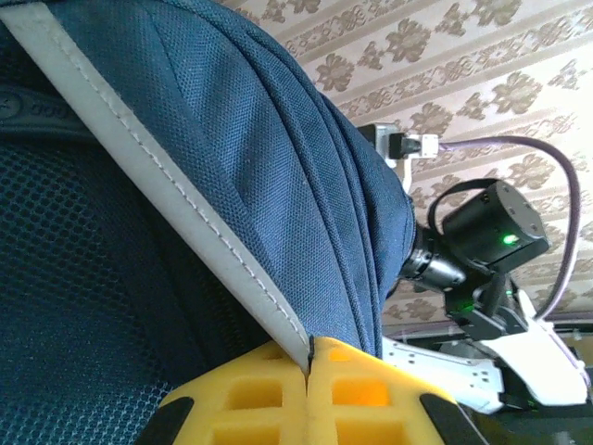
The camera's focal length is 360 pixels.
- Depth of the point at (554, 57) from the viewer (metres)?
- 0.541 m
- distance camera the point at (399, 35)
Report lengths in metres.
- 0.596 m
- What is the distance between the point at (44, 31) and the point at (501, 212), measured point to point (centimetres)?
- 29.8 cm
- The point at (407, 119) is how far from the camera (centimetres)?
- 65.7 cm
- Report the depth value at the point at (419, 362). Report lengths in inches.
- 19.5 in
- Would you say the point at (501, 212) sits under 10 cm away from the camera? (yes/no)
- no
